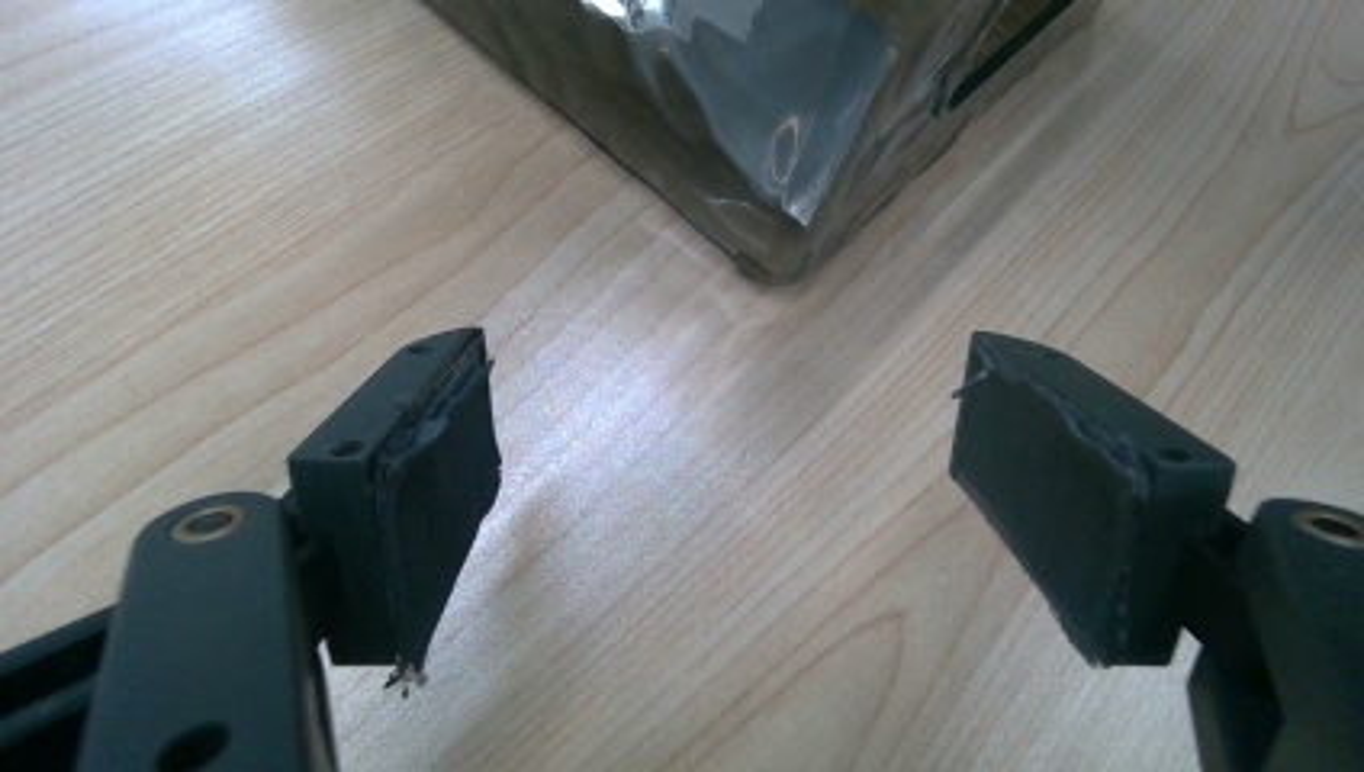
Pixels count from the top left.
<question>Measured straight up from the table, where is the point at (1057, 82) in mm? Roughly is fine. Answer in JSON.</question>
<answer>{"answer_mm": 0}</answer>
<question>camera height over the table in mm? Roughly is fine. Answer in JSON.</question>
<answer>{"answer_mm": 131}</answer>
